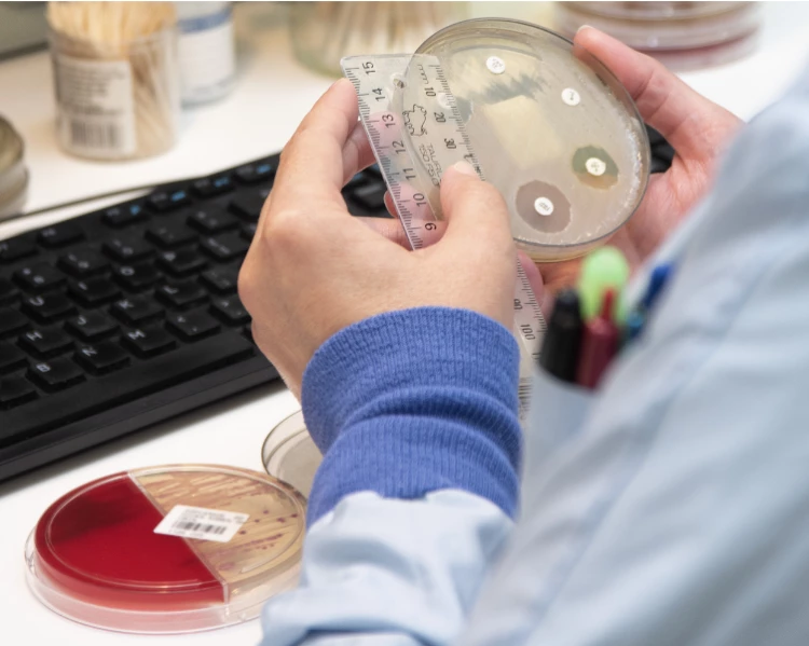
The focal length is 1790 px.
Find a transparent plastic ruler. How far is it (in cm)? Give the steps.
Location: (422, 161)
Edges: (373, 57), (525, 416)
Apparent span = √((525 - 373)² + (416 - 57)²) = 390 px
Physical span ≈ 15.1 cm
Distance = focal length · physical span / apparent span = 1790 · 15.1 / 390 = 69.3 cm
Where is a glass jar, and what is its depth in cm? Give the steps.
Location: (117, 95)
Edges: (54, 82), (179, 107)
Apparent span = √((179 - 54)² + (107 - 82)²) = 127 px
Physical span ≈ 6.9 cm
Distance = focal length · physical span / apparent span = 1790 · 6.9 / 127 = 97.3 cm
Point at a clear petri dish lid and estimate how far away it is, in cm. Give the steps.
Location: (167, 549)
Edges: (27, 566), (303, 532)
Apparent span = √((303 - 27)² + (566 - 532)²) = 278 px
Physical span ≈ 10.2 cm
Distance = focal length · physical span / apparent span = 1790 · 10.2 / 278 = 65.7 cm
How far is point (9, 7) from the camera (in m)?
1.11
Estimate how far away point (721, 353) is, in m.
0.41
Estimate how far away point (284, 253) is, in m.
0.63
